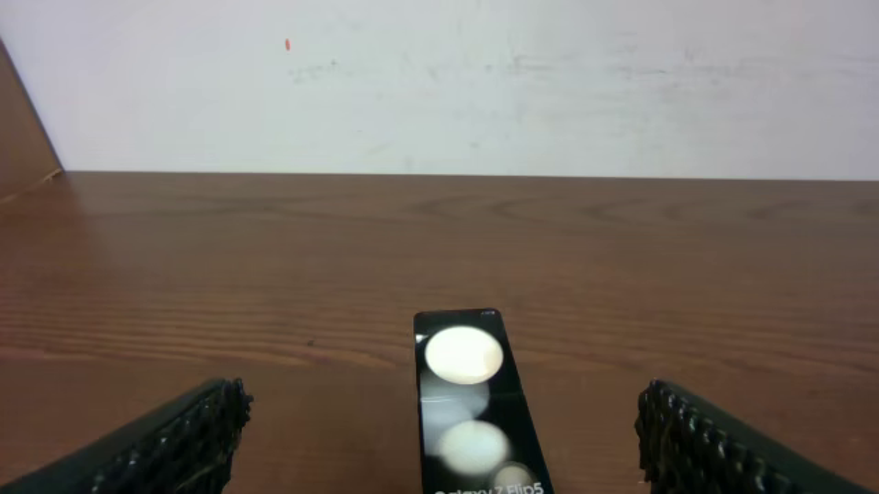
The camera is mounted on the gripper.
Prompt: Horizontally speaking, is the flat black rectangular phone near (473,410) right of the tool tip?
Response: Yes.

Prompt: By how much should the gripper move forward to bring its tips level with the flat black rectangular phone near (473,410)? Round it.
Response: 14 centimeters from the fingertips.

